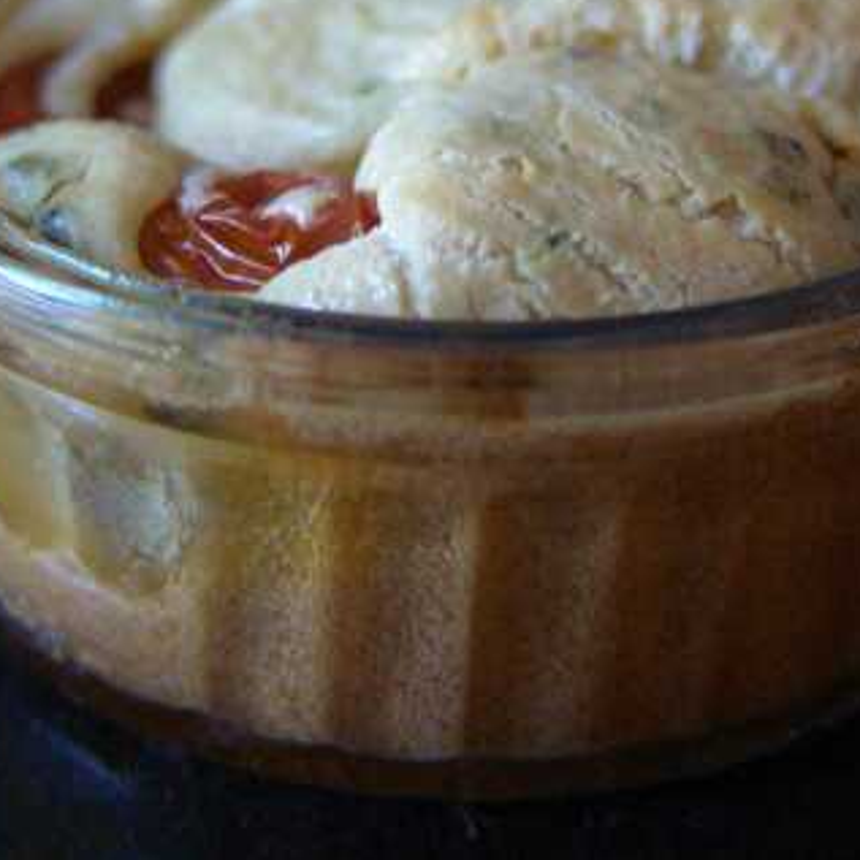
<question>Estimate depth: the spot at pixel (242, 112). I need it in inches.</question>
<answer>It's about 10.8 in away.</answer>
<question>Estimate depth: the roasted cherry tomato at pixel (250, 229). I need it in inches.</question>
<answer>It's about 10.2 in away.</answer>
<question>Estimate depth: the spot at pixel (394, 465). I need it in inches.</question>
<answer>It's about 9.3 in away.</answer>
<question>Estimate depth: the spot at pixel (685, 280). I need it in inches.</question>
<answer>It's about 9.7 in away.</answer>
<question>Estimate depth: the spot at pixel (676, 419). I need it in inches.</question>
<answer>It's about 9.3 in away.</answer>
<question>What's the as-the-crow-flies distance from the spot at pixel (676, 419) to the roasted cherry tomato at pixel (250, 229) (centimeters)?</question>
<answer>My estimate is 4.8 cm.</answer>
